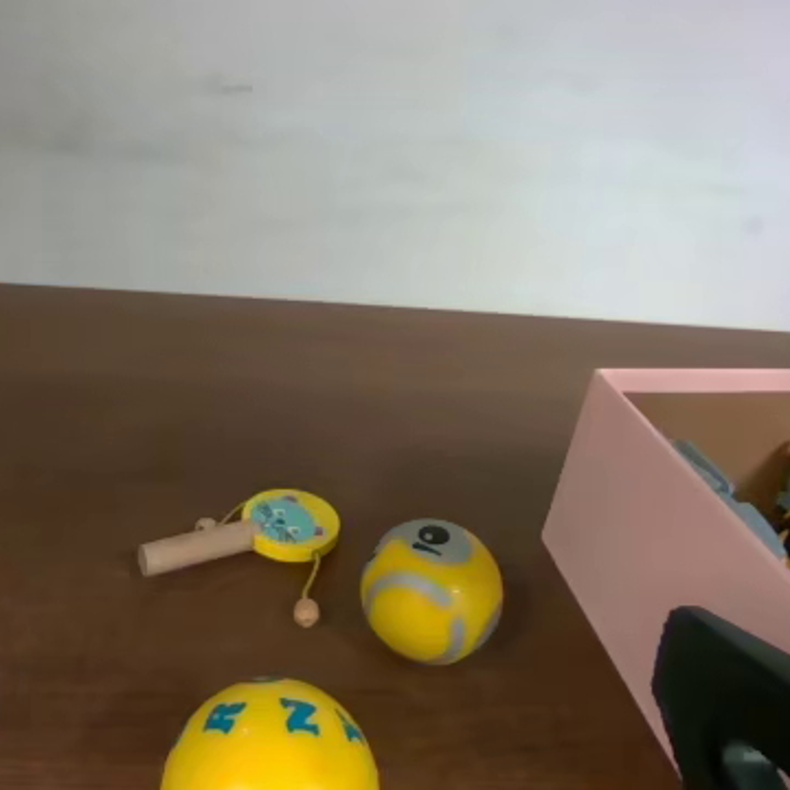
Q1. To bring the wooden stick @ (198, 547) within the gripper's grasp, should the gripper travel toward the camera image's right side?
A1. no

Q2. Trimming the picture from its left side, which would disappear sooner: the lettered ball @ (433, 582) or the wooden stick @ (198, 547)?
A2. the wooden stick

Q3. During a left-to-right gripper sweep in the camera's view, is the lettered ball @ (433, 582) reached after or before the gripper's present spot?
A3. after

